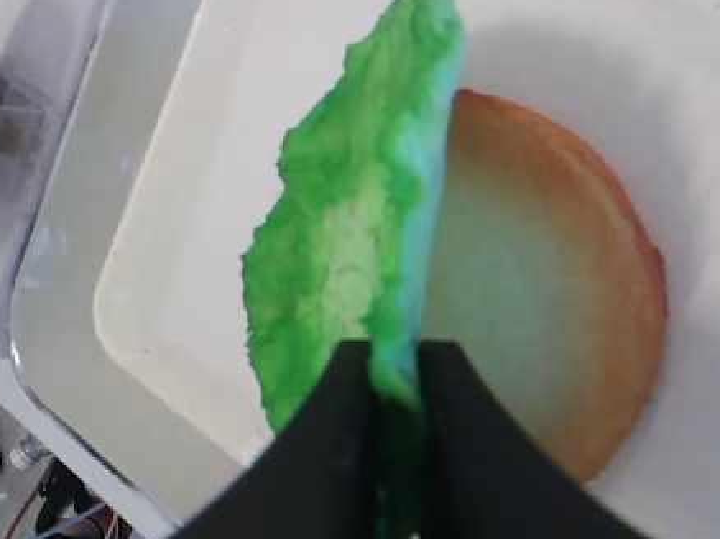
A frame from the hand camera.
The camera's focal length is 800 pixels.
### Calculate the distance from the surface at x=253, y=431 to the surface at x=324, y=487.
Approx. 16.8 cm

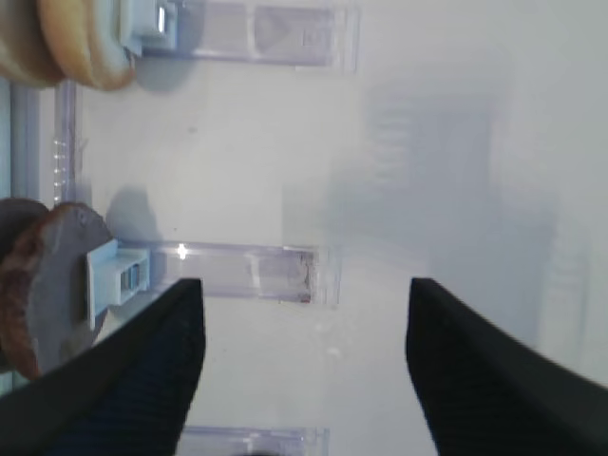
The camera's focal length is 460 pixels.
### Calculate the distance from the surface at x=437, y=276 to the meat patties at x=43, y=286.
Approx. 22.0 cm

